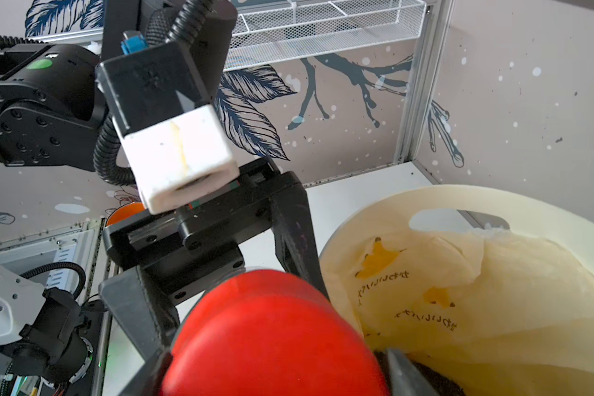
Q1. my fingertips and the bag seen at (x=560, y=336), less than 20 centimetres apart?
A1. no

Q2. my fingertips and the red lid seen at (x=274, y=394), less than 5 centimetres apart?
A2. yes

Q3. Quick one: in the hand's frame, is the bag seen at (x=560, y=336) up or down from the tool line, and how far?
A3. 14.1 centimetres down

